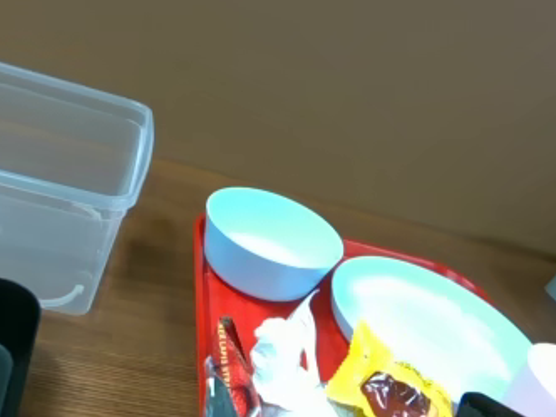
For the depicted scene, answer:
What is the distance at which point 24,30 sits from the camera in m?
0.516

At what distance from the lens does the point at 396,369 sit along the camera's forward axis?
314 millimetres

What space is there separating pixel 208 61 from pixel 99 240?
313mm

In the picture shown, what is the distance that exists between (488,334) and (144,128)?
0.351 m

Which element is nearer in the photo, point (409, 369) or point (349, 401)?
point (349, 401)

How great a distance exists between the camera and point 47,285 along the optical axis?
327 mm

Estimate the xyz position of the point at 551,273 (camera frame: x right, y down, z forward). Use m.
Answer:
(0.339, 0.083, 0.736)

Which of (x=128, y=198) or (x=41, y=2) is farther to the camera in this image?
(x=41, y=2)

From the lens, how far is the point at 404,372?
0.316 m

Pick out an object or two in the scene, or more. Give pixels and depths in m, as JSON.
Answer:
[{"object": "wrappers", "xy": [394, 394], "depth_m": 0.304}]

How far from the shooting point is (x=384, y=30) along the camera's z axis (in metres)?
0.589

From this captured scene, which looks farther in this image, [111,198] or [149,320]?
[149,320]

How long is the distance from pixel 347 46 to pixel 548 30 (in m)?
0.214

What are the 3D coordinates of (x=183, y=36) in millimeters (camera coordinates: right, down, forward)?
(-97, -175, 550)

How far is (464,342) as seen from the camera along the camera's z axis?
1.613 ft

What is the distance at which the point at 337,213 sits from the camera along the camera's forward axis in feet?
2.149

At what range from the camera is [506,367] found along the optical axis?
0.480 m

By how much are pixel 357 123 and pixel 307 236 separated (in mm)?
197
